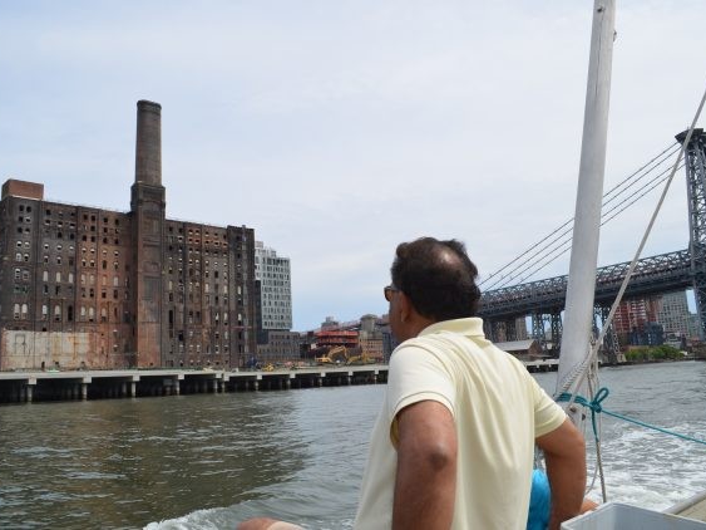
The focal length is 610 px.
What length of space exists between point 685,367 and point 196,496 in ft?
238

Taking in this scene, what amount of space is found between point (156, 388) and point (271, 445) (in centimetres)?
4585

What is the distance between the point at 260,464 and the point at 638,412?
15.0 metres

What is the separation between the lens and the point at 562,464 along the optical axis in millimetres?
2290

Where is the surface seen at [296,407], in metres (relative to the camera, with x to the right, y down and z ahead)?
(-3.31, 8.34, 35.44)

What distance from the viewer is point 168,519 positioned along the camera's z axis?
8.86m

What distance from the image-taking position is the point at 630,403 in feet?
87.0

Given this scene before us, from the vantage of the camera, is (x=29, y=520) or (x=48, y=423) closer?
(x=29, y=520)

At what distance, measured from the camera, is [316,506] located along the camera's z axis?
9981mm

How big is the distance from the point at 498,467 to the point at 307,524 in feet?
26.5

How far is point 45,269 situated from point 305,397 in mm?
48155

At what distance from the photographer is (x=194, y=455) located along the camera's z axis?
15597mm

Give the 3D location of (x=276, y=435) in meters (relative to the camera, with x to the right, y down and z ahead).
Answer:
(-2.58, 5.73, 20.37)

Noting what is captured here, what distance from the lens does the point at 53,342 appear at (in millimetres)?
76720

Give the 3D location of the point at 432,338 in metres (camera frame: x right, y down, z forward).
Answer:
(0.21, 0.20, 1.63)

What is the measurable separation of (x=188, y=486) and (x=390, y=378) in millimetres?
11165

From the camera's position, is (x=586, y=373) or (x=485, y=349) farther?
(x=586, y=373)

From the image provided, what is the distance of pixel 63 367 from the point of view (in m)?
77.1

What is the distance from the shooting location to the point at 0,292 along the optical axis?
2954 inches

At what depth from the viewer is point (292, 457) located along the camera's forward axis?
1503 centimetres

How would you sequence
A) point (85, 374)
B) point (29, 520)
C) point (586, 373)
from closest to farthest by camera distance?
1. point (586, 373)
2. point (29, 520)
3. point (85, 374)

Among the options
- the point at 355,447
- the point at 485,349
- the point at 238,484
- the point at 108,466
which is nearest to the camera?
the point at 485,349

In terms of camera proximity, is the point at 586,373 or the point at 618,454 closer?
the point at 586,373
